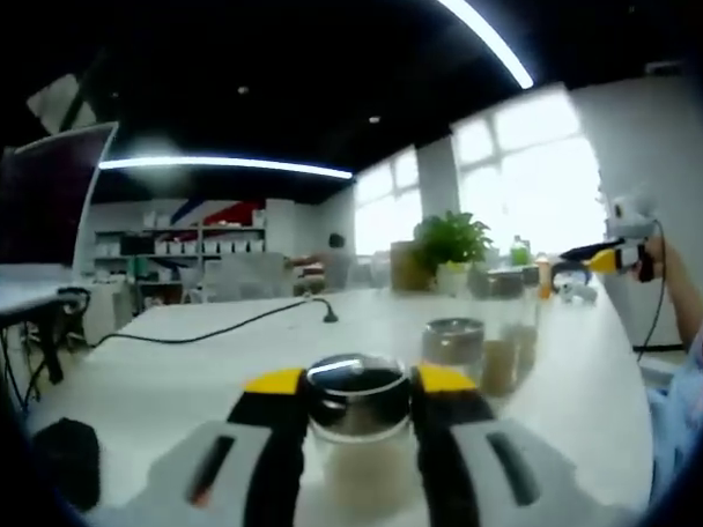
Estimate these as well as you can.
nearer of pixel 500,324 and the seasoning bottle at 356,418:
seasoning bottle at 356,418
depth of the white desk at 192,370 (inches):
9.8
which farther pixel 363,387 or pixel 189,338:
pixel 189,338
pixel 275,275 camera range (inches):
59.3
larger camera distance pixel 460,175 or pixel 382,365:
pixel 460,175
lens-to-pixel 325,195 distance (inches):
216.7
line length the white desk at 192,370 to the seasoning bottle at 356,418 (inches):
11.5
